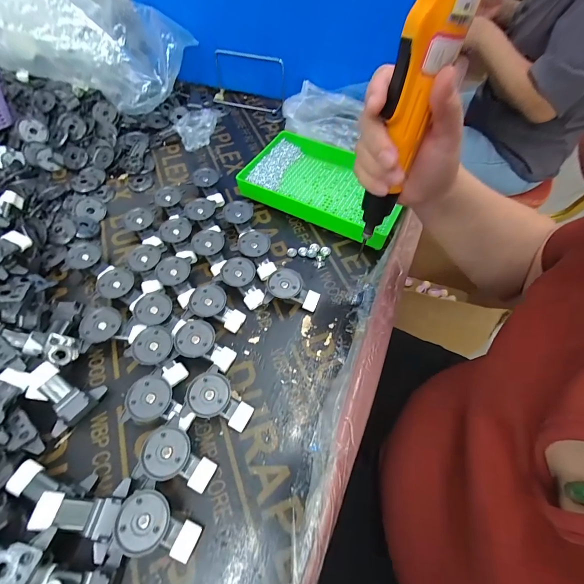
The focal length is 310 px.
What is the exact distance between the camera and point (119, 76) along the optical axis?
549 millimetres

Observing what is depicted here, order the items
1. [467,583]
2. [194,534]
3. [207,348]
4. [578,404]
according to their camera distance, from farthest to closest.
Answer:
[207,348] → [194,534] → [467,583] → [578,404]

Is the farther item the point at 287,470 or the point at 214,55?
the point at 214,55

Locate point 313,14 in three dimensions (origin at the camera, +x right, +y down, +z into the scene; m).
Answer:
(0.031, -0.394, 0.444)

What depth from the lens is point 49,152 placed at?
54.0cm

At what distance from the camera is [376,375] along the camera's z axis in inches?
13.36

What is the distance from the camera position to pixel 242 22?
54.4 cm

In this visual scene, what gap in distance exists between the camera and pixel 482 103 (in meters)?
0.871

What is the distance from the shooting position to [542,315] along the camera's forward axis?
22.6 cm

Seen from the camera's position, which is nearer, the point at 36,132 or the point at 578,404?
the point at 578,404

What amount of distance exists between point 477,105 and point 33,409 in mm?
1154

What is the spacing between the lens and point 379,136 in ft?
0.806

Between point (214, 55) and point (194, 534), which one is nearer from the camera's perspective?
point (194, 534)

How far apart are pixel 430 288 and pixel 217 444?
113.3cm

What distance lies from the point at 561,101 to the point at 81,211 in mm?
967

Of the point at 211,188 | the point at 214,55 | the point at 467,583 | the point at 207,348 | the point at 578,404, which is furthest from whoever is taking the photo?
the point at 214,55

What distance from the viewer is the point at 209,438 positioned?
0.317 m

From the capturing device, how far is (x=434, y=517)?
0.980 ft

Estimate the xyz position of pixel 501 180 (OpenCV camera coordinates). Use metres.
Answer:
(0.607, -0.323, 0.908)

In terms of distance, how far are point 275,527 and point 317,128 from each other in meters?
0.545

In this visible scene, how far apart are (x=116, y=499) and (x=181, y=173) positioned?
0.474 meters

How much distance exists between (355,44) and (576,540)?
612 mm

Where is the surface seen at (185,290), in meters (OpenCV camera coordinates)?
(-0.135, -0.002, 0.398)
